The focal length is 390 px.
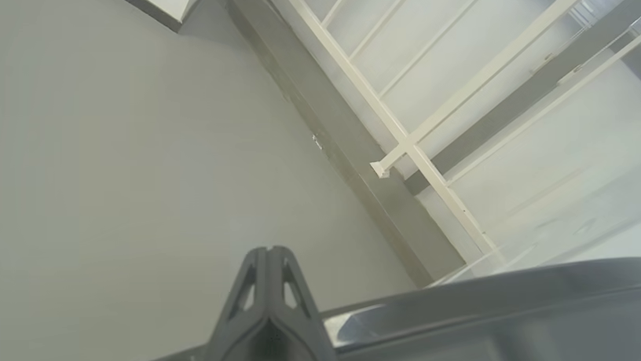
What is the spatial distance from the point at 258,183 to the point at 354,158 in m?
0.302

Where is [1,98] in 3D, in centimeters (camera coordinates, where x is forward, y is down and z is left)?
(74.8, -17.8, 68.7)

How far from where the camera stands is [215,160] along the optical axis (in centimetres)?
100.7

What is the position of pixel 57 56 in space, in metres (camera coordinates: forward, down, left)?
(0.916, -0.321, 0.674)

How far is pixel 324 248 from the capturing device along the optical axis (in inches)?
40.88

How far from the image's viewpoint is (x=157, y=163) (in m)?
0.885

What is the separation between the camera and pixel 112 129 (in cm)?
87.2

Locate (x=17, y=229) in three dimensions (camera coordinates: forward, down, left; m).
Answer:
(0.613, 0.086, 0.532)

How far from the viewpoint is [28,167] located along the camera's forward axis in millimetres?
696

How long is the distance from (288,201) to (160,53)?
0.630 meters

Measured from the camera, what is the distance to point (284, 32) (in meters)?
1.386

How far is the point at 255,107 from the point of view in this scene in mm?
1268

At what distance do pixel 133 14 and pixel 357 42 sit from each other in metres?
0.751

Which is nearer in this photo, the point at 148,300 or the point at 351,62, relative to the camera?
the point at 148,300

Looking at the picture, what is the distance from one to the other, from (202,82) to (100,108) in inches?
14.55

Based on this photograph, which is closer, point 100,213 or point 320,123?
point 100,213

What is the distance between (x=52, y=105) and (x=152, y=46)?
450 mm

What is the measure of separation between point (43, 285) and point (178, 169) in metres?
0.399

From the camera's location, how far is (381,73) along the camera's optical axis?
120.0cm

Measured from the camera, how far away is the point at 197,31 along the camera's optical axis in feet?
4.458
